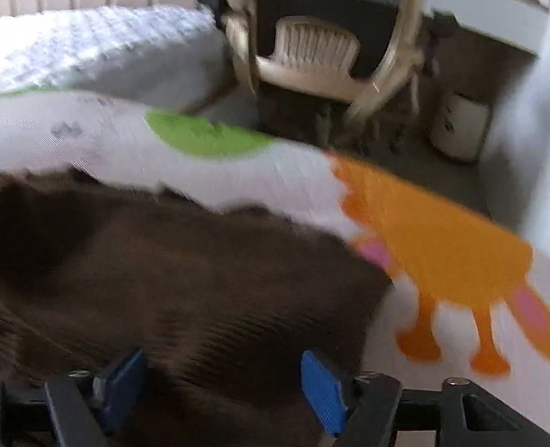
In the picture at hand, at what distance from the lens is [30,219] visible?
0.567 feet

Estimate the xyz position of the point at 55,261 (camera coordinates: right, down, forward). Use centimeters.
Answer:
(-10.1, 1.6, 16.9)

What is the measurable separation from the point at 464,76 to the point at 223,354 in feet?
5.84

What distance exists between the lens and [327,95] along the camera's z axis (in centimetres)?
91.5

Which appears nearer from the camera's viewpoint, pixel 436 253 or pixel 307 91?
pixel 436 253

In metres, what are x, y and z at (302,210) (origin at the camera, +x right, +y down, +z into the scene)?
(0.019, -0.009, 0.276)

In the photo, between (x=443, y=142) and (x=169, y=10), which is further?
(x=443, y=142)

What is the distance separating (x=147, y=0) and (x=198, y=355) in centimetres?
144.2

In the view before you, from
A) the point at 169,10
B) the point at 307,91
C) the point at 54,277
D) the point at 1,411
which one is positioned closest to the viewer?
the point at 1,411

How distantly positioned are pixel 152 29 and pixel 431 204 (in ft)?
2.78

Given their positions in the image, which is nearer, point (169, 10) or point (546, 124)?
point (546, 124)

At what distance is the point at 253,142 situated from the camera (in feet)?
1.09

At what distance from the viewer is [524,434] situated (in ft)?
0.20

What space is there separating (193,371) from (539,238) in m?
1.07

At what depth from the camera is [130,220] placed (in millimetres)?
186

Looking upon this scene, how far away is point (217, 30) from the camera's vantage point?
38.04 inches

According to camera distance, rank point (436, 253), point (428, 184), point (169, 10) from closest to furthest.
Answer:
point (436, 253) → point (169, 10) → point (428, 184)

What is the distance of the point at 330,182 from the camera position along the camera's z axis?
0.30 metres

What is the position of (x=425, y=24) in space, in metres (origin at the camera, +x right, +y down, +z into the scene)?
(0.368, -0.474, 0.841)

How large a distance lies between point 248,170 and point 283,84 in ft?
2.34

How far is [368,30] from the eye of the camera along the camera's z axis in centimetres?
87.1

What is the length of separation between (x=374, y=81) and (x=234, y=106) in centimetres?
42.4

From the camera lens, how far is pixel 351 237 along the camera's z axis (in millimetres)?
263
